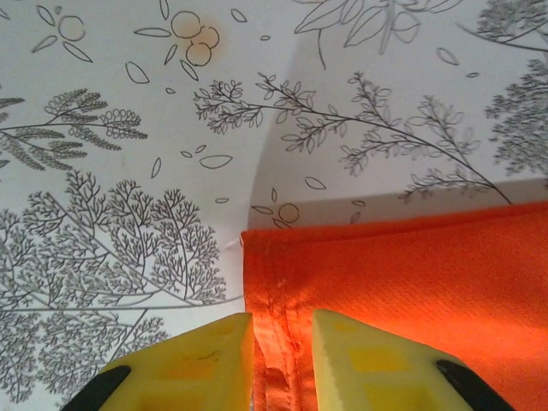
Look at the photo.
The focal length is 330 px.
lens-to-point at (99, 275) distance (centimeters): 12.3
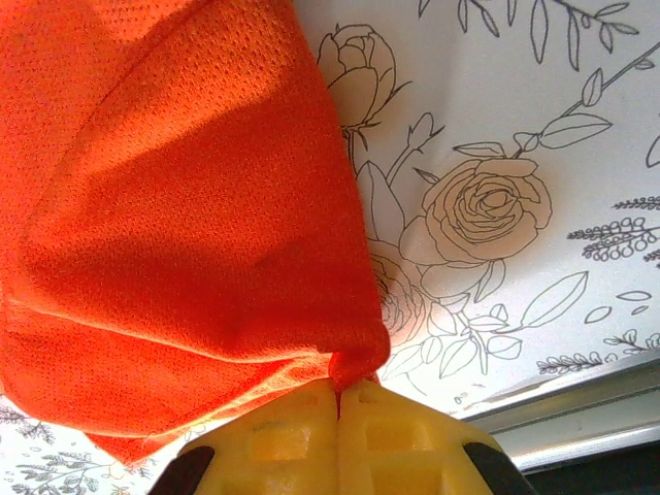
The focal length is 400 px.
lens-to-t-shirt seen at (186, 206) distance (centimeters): 9.3
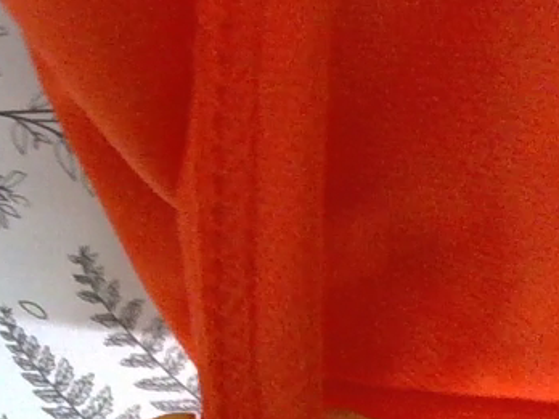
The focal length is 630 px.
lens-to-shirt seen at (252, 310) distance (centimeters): 8.5
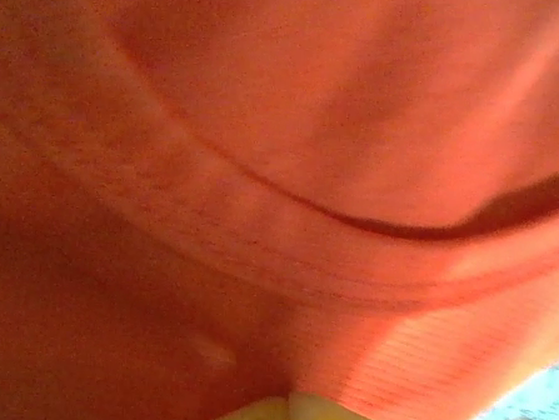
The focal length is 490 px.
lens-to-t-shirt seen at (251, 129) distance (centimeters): 9.3
